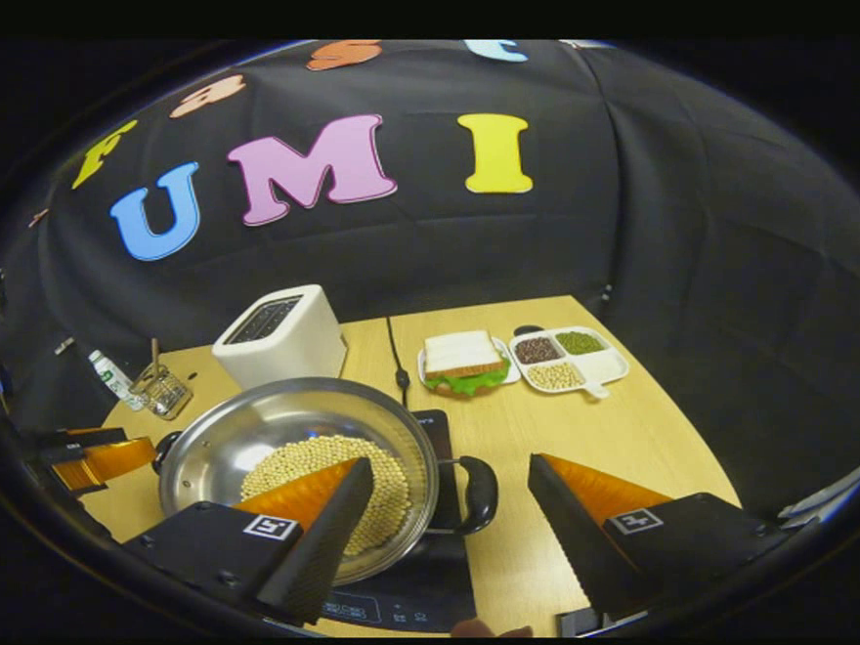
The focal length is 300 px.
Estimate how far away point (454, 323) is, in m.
0.547
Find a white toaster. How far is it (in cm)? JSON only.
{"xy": [281, 342], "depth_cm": 29.9}
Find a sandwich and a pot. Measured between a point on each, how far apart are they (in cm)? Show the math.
Sandwich: pixel (464, 365), depth ≈ 36.7 cm
Pot: pixel (299, 408), depth ≈ 27.9 cm
Offset in the image plane ≈ 18.4 cm
Depth offset = 36.7 - 27.9 = 8.8 cm
Straight-line distance = √(offset in the image plane² + depth offset²) = √(18.4² + 8.8²) = 20.4 cm
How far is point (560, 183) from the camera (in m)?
0.512
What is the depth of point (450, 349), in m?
0.395
